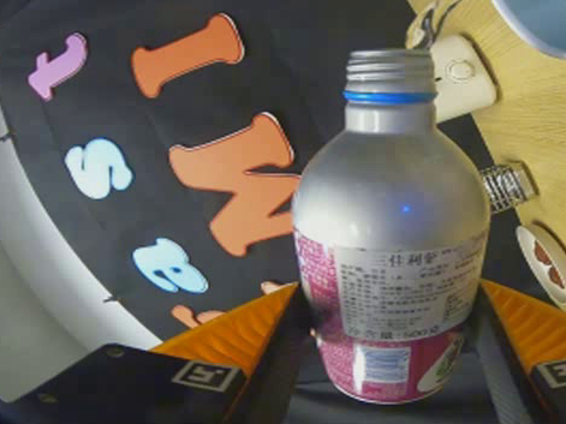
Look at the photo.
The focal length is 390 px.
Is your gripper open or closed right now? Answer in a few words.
Partly open, around an object.
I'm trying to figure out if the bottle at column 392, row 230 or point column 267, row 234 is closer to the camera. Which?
The bottle at column 392, row 230 is closer.
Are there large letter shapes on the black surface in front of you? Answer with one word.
Yes
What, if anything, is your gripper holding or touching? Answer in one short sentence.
It is holding a silver metal bottle with a pink and white label.
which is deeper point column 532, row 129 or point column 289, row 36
Point column 289, row 36, it's more distant.
